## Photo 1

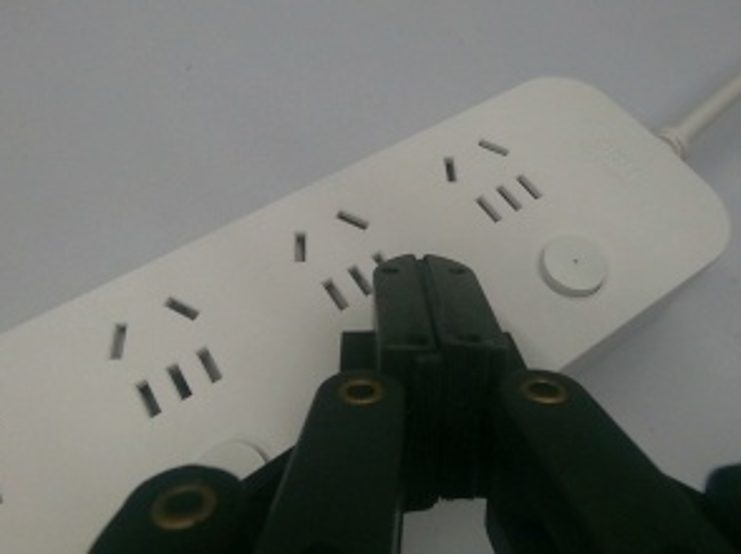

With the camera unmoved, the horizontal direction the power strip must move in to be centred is right.
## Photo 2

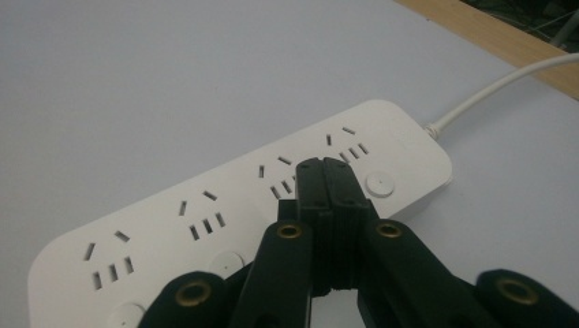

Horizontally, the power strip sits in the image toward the left.
